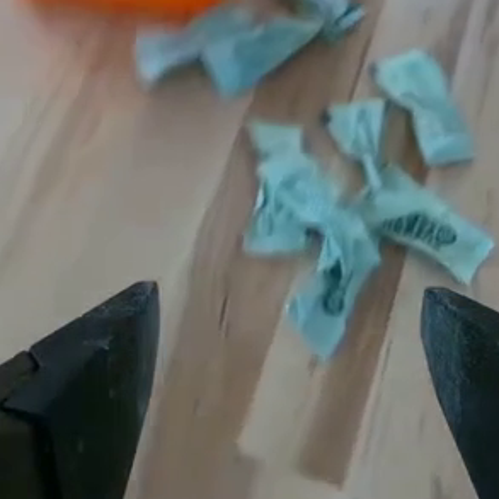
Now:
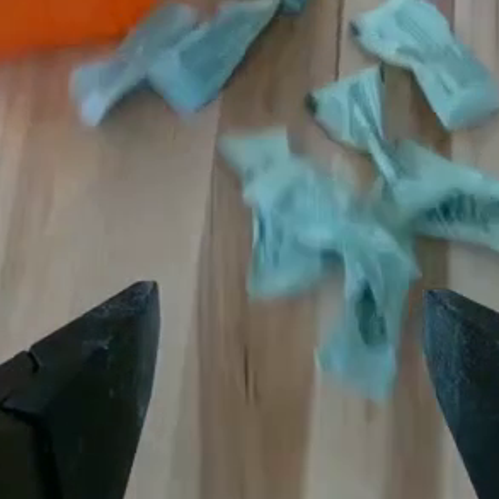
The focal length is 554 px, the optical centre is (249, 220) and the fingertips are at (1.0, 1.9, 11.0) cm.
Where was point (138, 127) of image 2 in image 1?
[183, 93]
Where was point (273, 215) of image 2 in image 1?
[277, 190]
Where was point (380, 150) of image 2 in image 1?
[372, 165]
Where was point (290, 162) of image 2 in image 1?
[299, 154]
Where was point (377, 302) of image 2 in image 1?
[342, 278]
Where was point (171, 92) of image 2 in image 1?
[217, 74]
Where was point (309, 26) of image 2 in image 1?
[339, 54]
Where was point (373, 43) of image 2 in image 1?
[386, 82]
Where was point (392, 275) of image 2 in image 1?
[360, 261]
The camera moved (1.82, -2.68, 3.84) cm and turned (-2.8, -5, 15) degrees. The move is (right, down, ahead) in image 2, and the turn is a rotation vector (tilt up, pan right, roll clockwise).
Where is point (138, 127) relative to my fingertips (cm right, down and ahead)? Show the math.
In image 1: (183, 93)
Lens distortion: small
With the camera's turn undone = (183, 93) rotated by (2.8, 5, -15) degrees = (196, 81)
Parallax in x = 196 - 138 = 58 px
Pixels from centre = 196 - 249 = -53 px
Depth = (focal length × move right - pixels from centre × move ahead) / parallax = (554 × 1.82 - (-53) × 3.84) / 58 = (1008.28 - (-203.52)) / 58 = 1211.8 / 58 = 20.9 cm
Right of the camera = (x - centre x) × depth / focal length = (138 - 249) × 20.9 / 554 = -4.2 cm
Down from the camera = (y - centre y) × depth / focal length = (127 - 220) × 20.9 / 554 = -3.5 cm
Offset = (right, down, depth) - fingertips = (-4.2, -3.5, 20.9) - (1.0, 1.9, 11.0) = (-5.2, -5.4, 9.9) cm
Is that point where the fingertips would close? no
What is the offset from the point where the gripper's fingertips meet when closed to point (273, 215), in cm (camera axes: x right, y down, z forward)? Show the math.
In image 1: (277, 190)
Lens distortion: small
With the camera's turn undone = (277, 190) rotated by (2.8, 5, -15) degrees = (313, 150)
Parallax in y = 150 - 215 = -65 px
Pixels from centre = 150 - 220 = -70 px
Depth = (focal length × move down - pixels from centre × move ahead) / parallax = (554 × (-2.68) - (-70) × 3.84) / (-65) = (-1484.72 - (-268.8)) / (-65) = -1215.92 / (-65) = 18.7 cm
Right of the camera = (x - centre x) × depth / focal length = (273 - 249) × 18.7 / 554 = 0.8 cm
Down from the camera = (y - centre y) × depth / focal length = (215 - 220) × 18.7 / 554 = -0.2 cm
Offset = (right, down, depth) - fingertips = (0.8, -0.2, 18.7) - (1.0, 1.9, 11.0) = (-0.2, -2.1, 7.7) cm
Is that point where the fingertips would close? no
